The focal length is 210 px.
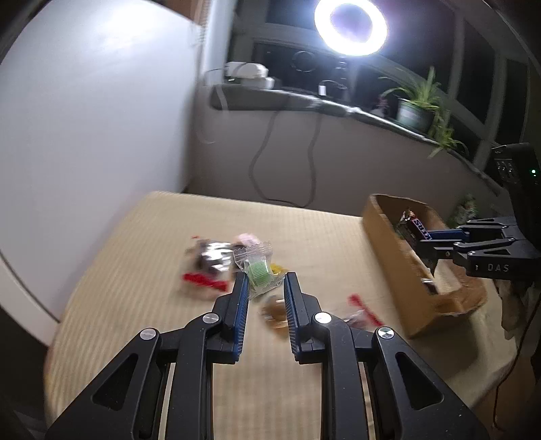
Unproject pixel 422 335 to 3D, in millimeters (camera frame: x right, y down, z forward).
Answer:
(211, 150, 191)

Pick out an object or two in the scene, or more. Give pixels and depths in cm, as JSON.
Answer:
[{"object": "table", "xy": [135, 254], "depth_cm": 24.3}, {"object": "green candy", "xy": [258, 270], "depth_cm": 11.9}]

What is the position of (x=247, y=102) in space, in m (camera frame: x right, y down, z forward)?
(-0.057, -0.362, 0.535)

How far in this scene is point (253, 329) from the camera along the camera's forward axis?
19.7 cm

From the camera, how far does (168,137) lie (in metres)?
0.440

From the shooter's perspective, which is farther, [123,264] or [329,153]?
[329,153]

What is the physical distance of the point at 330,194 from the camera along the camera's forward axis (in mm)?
718

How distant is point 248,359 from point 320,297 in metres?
0.117

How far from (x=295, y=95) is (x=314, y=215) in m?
0.391

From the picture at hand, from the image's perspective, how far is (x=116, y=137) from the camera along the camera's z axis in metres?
0.252

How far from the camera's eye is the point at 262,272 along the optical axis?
0.119 meters

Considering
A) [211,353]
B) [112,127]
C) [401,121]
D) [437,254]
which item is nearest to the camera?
[211,353]

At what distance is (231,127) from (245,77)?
16.8 cm

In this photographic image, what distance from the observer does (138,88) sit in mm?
262

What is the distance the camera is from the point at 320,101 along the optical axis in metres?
0.527

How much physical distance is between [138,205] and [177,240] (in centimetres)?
12.7

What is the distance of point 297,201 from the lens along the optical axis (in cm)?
72.9

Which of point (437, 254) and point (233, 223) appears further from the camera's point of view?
point (233, 223)
